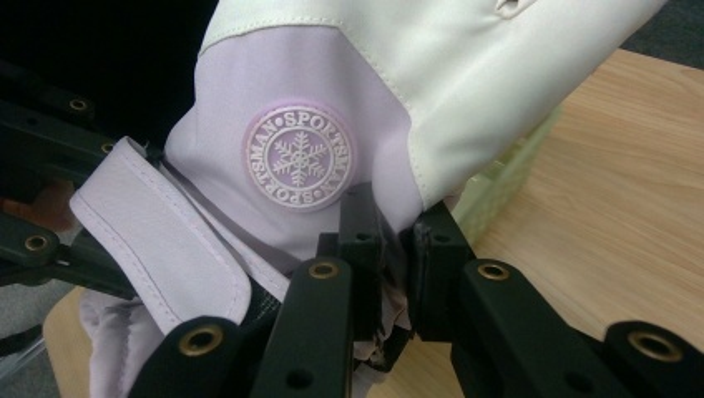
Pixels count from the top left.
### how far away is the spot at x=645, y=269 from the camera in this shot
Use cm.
25.1 cm

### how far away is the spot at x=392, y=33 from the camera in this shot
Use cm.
8.1 cm

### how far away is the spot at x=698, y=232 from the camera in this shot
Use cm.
25.5 cm

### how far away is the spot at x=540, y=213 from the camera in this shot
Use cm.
29.1 cm

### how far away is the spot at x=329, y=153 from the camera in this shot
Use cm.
8.7 cm

